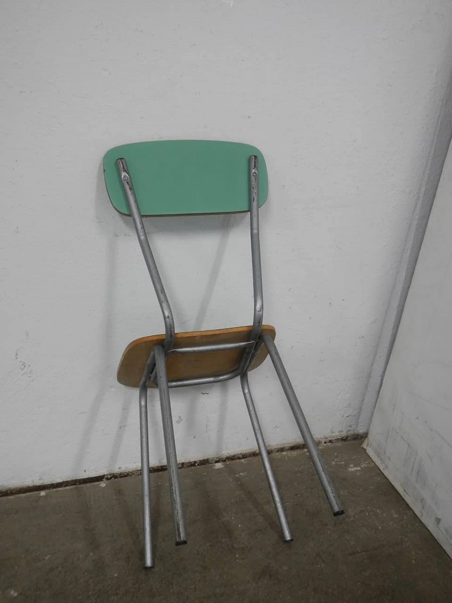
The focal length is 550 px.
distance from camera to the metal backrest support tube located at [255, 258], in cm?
116.6
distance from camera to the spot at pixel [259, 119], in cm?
123.2
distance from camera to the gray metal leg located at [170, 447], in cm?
100.6
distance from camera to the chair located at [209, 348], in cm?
113.2
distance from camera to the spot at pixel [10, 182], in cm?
115.5
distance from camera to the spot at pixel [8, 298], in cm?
123.9
